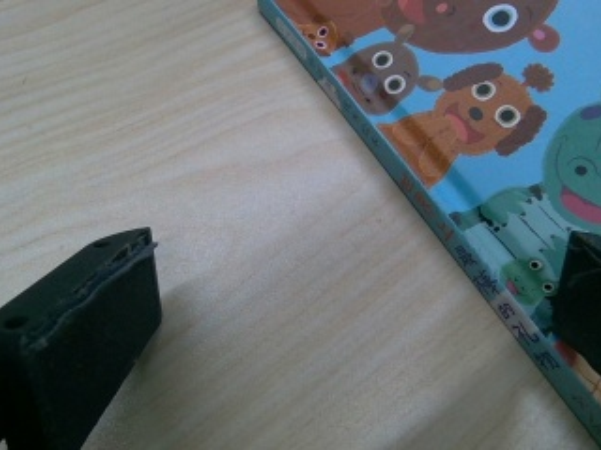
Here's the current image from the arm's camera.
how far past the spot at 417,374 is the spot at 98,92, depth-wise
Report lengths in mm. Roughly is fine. 36 millimeters.
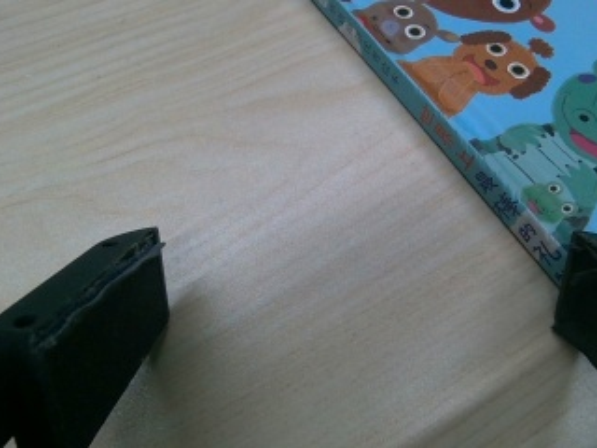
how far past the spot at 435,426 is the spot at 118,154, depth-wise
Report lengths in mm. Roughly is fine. 38 millimeters.
